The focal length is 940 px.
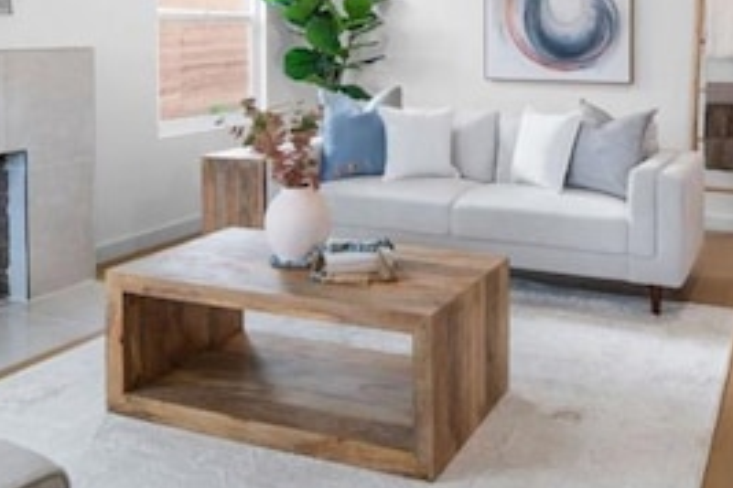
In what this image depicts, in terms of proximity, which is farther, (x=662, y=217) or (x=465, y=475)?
(x=662, y=217)

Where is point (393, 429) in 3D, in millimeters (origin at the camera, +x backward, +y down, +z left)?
(-2863, 560, -90)

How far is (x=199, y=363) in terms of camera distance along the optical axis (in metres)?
3.46

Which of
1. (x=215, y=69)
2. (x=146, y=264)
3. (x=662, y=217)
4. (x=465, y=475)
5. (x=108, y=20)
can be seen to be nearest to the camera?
(x=465, y=475)

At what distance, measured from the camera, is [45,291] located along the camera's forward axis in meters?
4.72

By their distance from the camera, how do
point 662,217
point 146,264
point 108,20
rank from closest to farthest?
1. point 146,264
2. point 662,217
3. point 108,20

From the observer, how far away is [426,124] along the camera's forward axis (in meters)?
4.94

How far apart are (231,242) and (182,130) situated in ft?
8.54

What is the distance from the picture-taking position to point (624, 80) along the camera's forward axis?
5.87 metres

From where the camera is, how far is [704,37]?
17.9ft

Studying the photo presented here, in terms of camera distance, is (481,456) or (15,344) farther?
(15,344)

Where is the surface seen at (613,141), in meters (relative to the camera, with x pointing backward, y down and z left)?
(-4.40, -0.49, -1.19)

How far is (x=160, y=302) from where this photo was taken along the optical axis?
3343 millimetres

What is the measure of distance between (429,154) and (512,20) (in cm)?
176

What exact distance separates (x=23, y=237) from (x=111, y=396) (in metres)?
1.65

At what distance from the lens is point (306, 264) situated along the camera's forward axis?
321 cm

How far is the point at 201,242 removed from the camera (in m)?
3.60

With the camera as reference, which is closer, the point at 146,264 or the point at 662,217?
the point at 146,264

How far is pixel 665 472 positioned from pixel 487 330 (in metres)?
0.75

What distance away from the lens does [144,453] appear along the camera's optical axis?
9.62 ft

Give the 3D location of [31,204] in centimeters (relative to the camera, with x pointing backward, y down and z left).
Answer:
(-461, -18, 152)

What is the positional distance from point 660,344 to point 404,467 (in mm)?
1494

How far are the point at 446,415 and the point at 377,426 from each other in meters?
0.25
